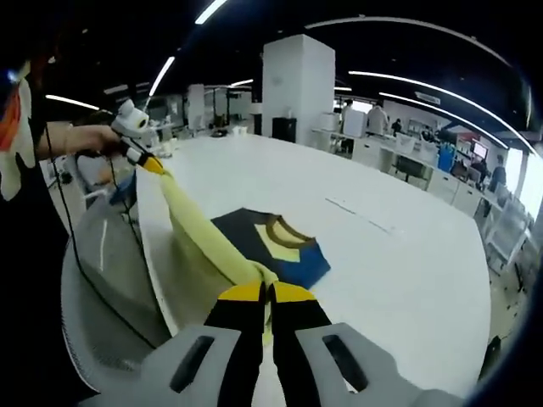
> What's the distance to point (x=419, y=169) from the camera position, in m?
2.204 m
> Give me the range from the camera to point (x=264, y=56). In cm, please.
273.0 cm
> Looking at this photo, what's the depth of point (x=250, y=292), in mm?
91 mm
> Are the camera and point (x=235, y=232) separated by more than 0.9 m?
no
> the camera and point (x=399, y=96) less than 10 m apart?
yes
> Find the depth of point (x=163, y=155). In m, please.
1.069 m
